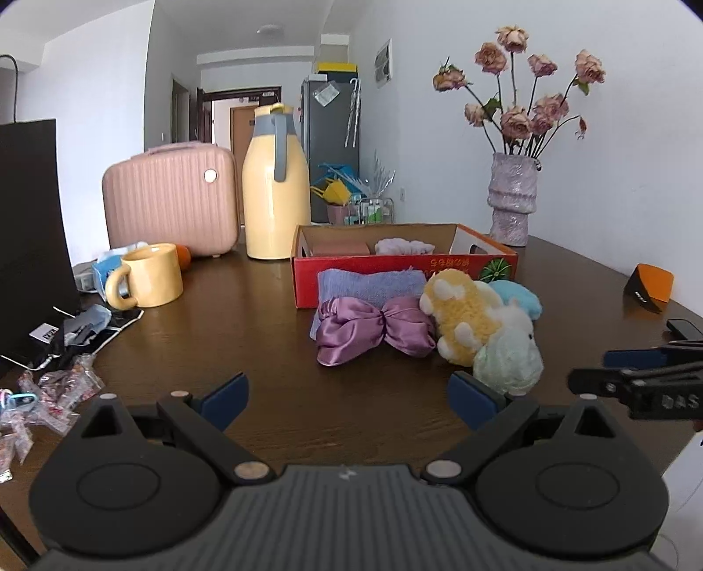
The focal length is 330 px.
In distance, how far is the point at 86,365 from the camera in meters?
0.266

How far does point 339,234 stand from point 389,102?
1.983m

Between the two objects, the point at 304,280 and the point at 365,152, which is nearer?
the point at 304,280

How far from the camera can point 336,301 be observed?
0.330 metres

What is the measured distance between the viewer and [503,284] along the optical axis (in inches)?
16.23

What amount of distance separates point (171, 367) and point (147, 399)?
0.180 feet

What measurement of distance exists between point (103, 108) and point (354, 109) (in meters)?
2.387

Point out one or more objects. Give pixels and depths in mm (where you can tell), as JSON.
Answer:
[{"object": "pink case", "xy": [172, 198], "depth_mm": 574}, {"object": "folded purple towel", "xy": [369, 286], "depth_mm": 376}, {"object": "black paper bag", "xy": [31, 220]}, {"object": "satin purple scrunchie", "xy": [374, 330], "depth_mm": 311}, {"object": "yellow mug", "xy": [152, 275], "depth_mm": 418}]

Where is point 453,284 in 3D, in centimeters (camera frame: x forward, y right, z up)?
(30.4, 9.9, 1.0)

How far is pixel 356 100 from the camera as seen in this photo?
2800 millimetres

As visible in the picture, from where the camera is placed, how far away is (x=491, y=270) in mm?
445

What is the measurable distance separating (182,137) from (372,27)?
258.4 cm

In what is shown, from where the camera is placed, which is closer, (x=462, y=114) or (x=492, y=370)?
(x=492, y=370)

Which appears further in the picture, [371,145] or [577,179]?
[371,145]

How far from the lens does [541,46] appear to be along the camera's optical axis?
677mm

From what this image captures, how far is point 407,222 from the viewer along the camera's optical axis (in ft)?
6.744

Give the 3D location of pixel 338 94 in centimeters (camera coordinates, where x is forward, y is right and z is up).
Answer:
(275.5, -10.9, 193.9)

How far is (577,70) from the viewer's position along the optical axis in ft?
1.540
